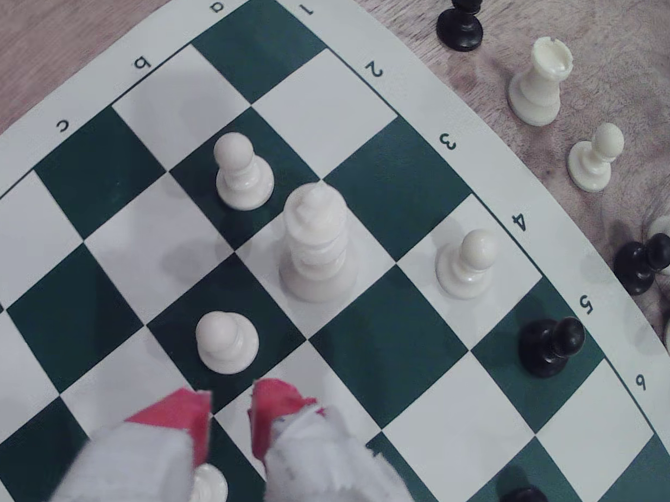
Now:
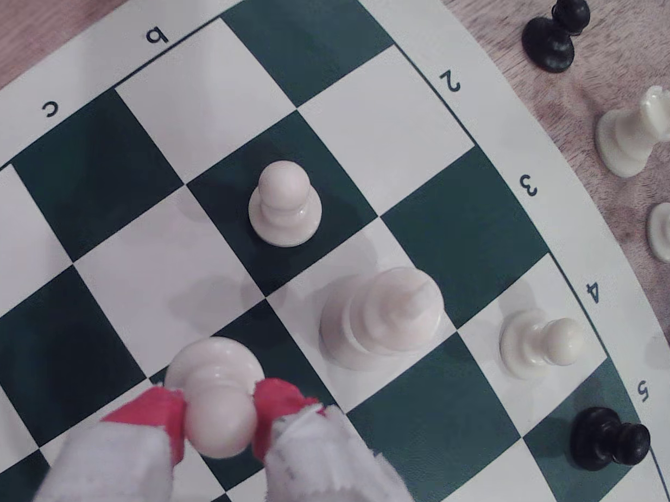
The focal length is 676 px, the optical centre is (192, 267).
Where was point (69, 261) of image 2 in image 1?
[80, 240]
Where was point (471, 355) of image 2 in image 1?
[412, 282]
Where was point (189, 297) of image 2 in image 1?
[175, 256]
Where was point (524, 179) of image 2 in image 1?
[444, 137]
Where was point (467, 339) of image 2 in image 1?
[406, 269]
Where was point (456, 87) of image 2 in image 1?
[379, 73]
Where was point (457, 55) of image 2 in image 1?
[380, 49]
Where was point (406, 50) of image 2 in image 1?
[337, 50]
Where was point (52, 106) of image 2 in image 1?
[64, 124]
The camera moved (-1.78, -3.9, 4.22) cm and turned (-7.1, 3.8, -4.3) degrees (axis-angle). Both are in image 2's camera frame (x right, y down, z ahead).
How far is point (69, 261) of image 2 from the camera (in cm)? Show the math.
In image 1: (80, 240)
Lens distortion: small
Corrected for the turn = (80, 240) rotated by (7.1, -3.8, 4.3) degrees = (37, 144)
Parallax in y = 144 - 261 = -117 px
Pixels from centre = 144 - 267 = -123 px
Depth = (focal length · move down - pixels from centre · move ahead) / parallax = (676 · (-3.9) - (-123) · 4.22) / (-117) = (-2636.4 - (-519.06)) / (-117) = -2117.34 / (-117) = 18.1 cm
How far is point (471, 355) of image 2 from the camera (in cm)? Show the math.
In image 1: (412, 282)
Lens distortion: too large to triangulate
Estimated depth ≈ 16.3 cm
